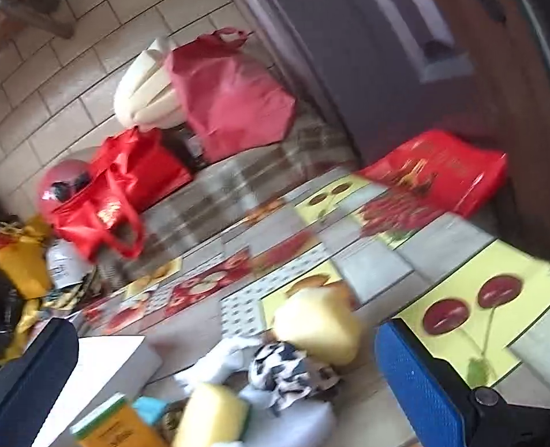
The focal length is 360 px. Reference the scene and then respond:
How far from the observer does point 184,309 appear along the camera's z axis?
1.452 feet

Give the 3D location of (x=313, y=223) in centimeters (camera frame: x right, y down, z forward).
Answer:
(5.5, 0.1, 51.2)

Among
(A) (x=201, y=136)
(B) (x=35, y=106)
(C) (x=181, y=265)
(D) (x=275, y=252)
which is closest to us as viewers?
(D) (x=275, y=252)

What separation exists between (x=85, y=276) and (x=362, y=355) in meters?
0.905

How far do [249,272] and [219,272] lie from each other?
0.066m

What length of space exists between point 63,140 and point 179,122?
16.75 inches

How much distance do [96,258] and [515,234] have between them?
993 mm

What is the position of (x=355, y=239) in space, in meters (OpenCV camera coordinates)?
(0.094, 0.019, 0.408)

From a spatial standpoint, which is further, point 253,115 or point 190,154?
point 190,154

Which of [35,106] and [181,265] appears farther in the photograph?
[35,106]

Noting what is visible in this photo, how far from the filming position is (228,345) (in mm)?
275

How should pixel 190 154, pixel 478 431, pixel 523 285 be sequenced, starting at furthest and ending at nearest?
pixel 190 154
pixel 523 285
pixel 478 431

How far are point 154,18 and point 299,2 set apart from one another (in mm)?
585

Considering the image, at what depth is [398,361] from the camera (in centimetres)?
9.4

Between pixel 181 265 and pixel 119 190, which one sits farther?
pixel 119 190

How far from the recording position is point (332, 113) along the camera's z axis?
847 millimetres

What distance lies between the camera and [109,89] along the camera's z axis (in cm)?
106.7

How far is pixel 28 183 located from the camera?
111.2 centimetres

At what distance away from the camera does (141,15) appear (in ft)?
3.319

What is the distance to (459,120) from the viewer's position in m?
0.643

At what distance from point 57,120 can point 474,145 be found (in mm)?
1280

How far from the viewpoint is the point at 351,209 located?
1.618 ft

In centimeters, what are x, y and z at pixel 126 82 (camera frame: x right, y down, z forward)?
(-38.8, -38.1, 84.1)
